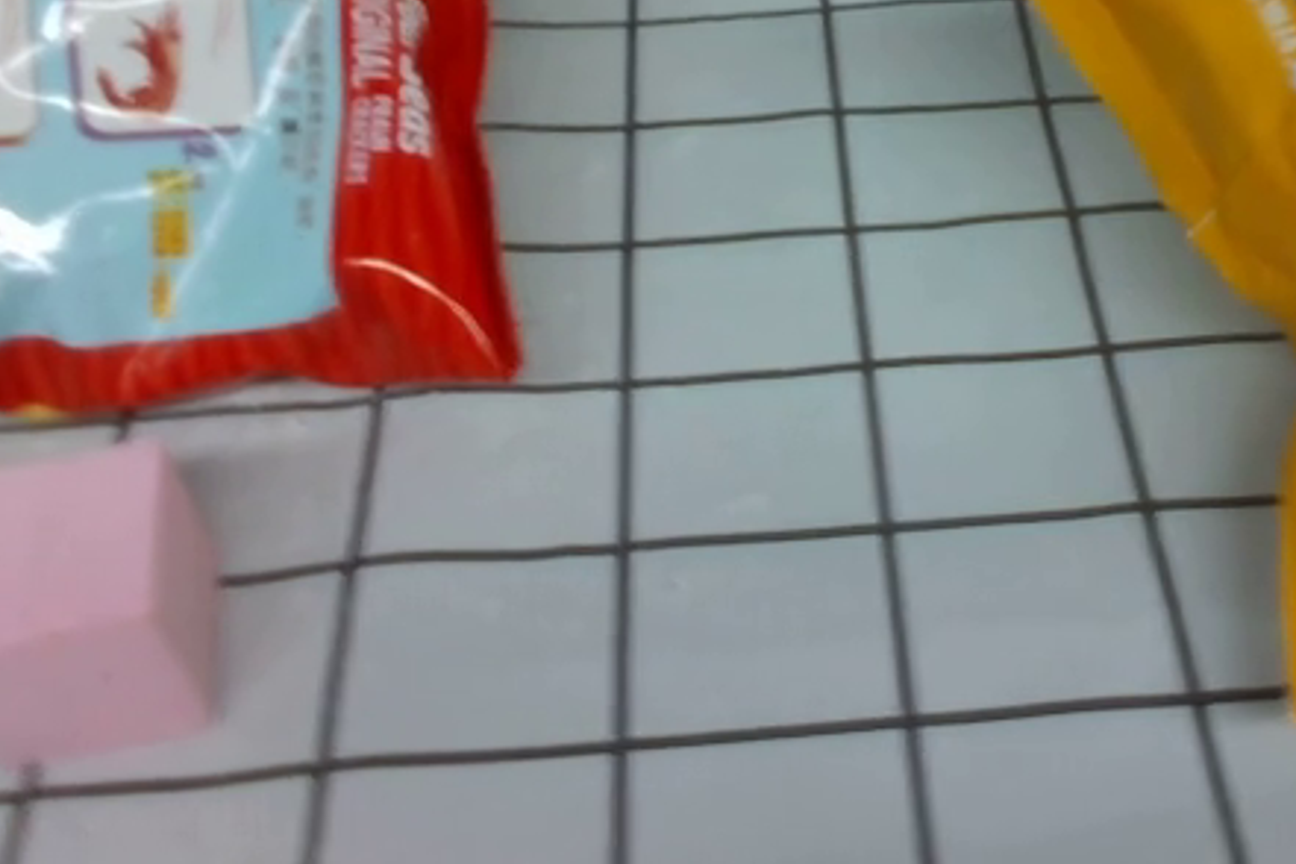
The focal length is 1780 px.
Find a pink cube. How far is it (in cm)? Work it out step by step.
Position in the image: (74, 562)
Opposite edges: (46, 463), (100, 752)
Size in the image = √((100 − 46)² + (752 − 463)²) = 294 px
Real size ≈ 4.9 cm
Depth = focal length × real size ÷ size in the image = 1780 × 4.9 ÷ 294 = 29.7 cm
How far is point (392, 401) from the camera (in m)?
0.354
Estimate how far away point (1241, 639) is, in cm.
32.0
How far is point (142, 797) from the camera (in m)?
0.295
